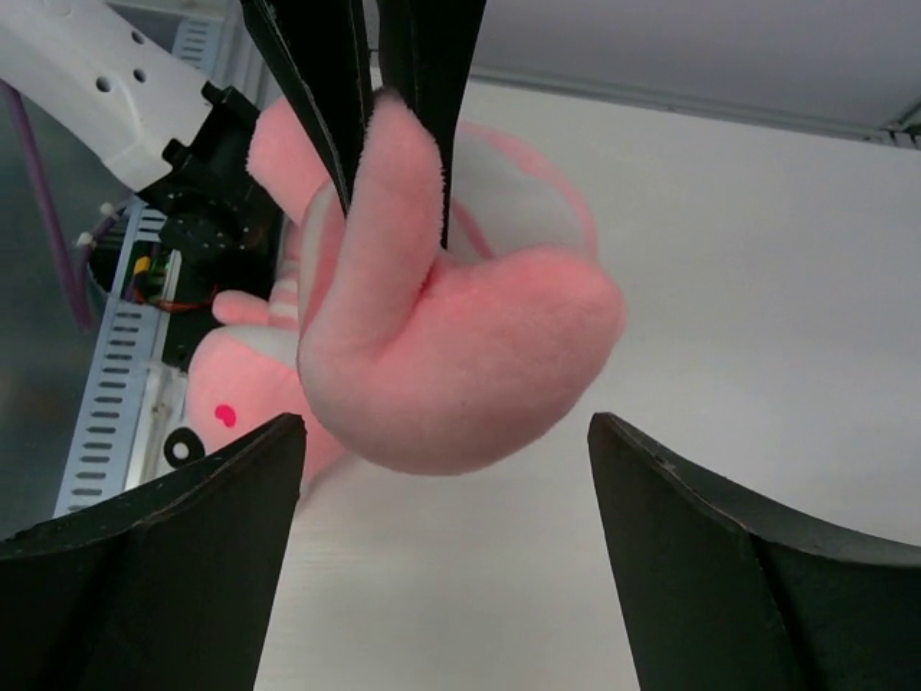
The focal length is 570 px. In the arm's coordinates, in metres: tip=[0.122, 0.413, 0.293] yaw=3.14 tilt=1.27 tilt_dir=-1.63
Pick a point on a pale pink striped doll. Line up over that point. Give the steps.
Pale pink striped doll: pixel (468, 346)
Where the gripper would land: (446, 426)
Gap right in the picture ≈ -0.002 m
Gap up in the picture ≈ 0.007 m
Picture right, in the arm's axes = (cos(yaw), sin(yaw)) = (cos(3.14), sin(3.14)) = (-1.000, 0.002)
Picture up, in the arm's axes = (-sin(yaw), cos(yaw)) = (-0.002, -1.000)
Move = gap right · picture right + gap up · picture up = -0.002 · (-1.000, 0.002) + 0.007 · (-0.002, -1.000) = (0.002, -0.007) m
Goal = tip + move = (0.122, 0.413) + (0.002, -0.007) = (0.124, 0.406) m
Length of the move = √(0.002² + (-0.007)²) = 0.007 m
Lined up before moving (within 0.02 m)? 0.007 < 0.02, so yes
